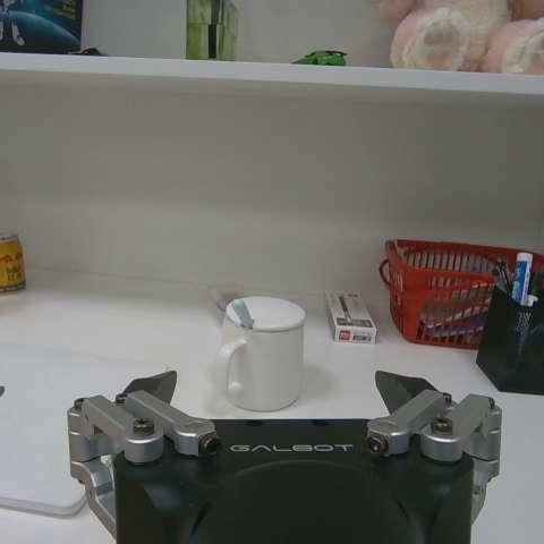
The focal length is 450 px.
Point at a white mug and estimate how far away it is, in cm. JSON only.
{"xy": [261, 354], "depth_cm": 44.2}
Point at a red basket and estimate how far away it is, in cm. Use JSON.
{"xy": [440, 282], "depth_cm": 58.6}
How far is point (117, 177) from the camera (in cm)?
78.1
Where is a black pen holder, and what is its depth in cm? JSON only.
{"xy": [528, 345], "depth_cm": 50.8}
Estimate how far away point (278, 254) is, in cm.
79.0
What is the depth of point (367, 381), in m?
0.531
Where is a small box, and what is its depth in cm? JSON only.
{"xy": [351, 323], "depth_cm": 63.5}
